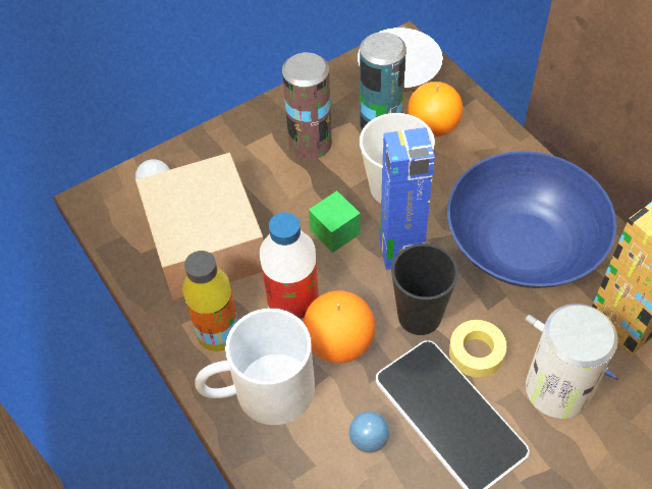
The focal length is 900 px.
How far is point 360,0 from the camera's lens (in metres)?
2.310

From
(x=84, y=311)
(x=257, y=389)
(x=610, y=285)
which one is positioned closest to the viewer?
(x=257, y=389)

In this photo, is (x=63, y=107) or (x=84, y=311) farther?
(x=63, y=107)

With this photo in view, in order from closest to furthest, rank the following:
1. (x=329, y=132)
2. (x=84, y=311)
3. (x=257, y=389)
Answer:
(x=257, y=389) < (x=329, y=132) < (x=84, y=311)

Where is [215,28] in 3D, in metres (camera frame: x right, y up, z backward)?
(-0.278, 0.545, -2.268)

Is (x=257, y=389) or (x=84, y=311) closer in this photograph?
(x=257, y=389)

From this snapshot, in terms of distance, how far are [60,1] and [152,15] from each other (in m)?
0.254

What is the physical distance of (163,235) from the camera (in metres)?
0.964

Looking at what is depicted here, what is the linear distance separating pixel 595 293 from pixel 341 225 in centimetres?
28.7

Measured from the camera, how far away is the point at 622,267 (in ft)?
2.852

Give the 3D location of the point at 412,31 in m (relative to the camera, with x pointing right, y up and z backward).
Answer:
(0.113, 0.280, -1.182)

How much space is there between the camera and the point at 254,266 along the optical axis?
0.999 m

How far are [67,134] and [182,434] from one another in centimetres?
80.8

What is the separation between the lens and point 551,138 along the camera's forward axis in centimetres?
161.3

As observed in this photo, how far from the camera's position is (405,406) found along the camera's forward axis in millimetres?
908

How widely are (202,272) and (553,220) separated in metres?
0.424

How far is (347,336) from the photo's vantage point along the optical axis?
897mm

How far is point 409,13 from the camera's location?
2276 millimetres

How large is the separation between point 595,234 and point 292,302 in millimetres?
345

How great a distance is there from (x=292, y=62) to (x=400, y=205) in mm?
222

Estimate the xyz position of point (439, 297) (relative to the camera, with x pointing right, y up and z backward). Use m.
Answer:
(0.112, -0.053, -0.885)

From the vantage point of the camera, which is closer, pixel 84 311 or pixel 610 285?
pixel 610 285

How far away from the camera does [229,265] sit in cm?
98.1
